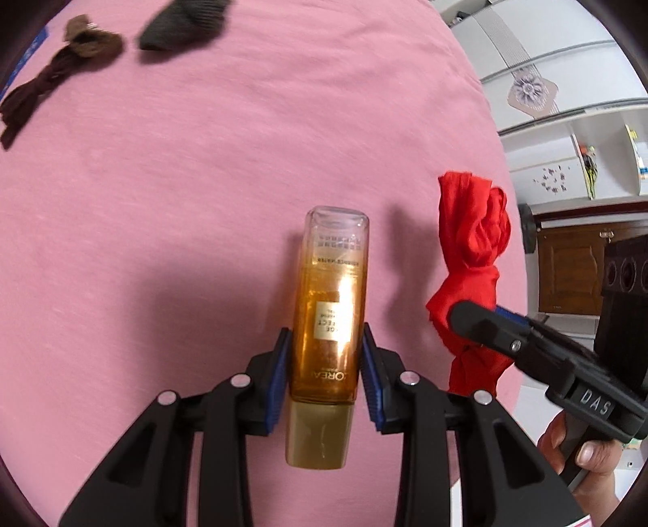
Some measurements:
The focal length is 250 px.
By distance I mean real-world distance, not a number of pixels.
the spot at (x=223, y=97) / the spot at (x=398, y=136) distance:
0.14 metres
depth to the spot at (x=257, y=281):
0.13 metres
closer: the spot at (x=223, y=97) or the spot at (x=398, y=136):
The spot at (x=223, y=97)
distance between the spot at (x=391, y=155) and the spot at (x=492, y=429):
0.19 metres
the spot at (x=391, y=155)-the spot at (x=172, y=278) closer to camera:
The spot at (x=172, y=278)
